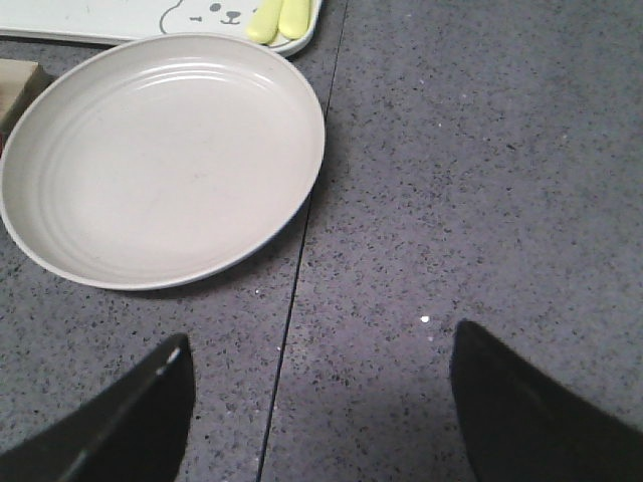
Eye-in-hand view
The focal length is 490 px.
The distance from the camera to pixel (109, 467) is 3 in.
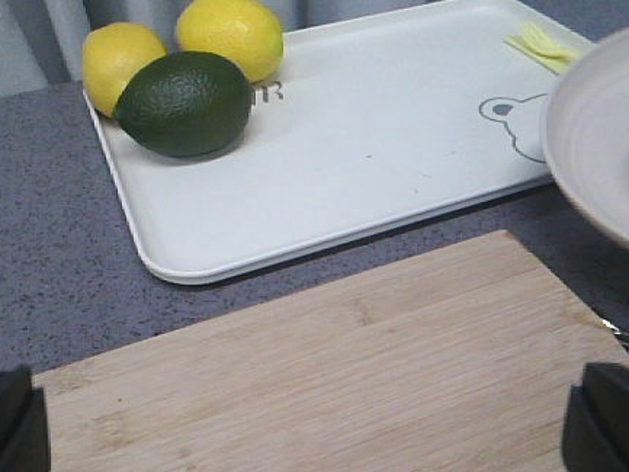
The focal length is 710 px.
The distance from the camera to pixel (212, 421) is 11 in.
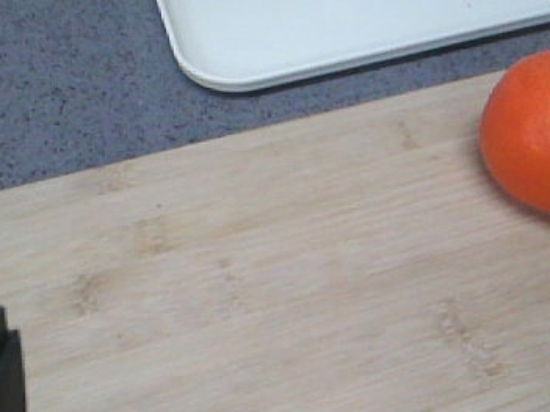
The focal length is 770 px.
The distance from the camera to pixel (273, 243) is 12 in.
